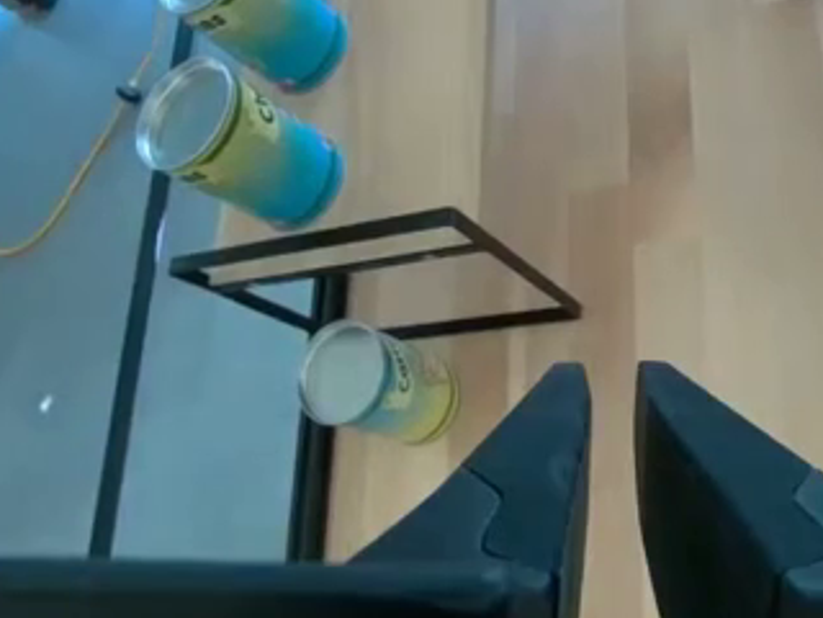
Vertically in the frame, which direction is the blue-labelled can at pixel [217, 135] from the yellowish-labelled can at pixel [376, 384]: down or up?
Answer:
Up.
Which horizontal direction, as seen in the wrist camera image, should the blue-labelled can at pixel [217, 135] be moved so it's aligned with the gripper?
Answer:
Right.
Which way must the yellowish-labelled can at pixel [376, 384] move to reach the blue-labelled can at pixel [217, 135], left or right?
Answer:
Left.
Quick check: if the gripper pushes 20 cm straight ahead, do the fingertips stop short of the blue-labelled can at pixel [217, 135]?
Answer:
Yes.
